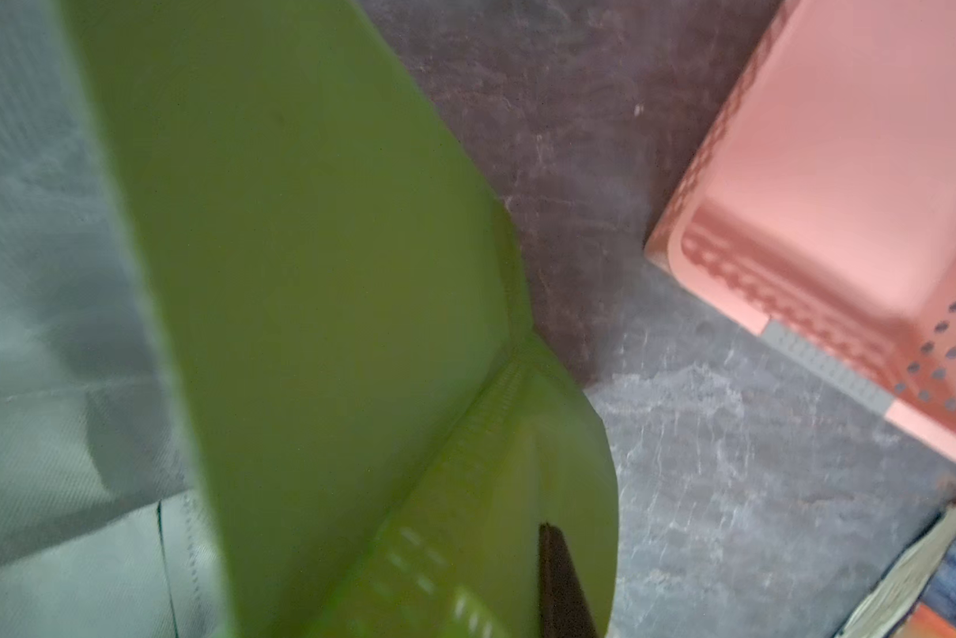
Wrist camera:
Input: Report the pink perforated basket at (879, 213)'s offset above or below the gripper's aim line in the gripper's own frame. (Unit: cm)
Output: up by 3.6 centimeters
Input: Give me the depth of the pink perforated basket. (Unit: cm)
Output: 26.7 centimeters
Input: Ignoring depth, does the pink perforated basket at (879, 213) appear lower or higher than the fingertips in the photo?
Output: higher
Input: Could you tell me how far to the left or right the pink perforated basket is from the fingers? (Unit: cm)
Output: right by 23.8 centimeters
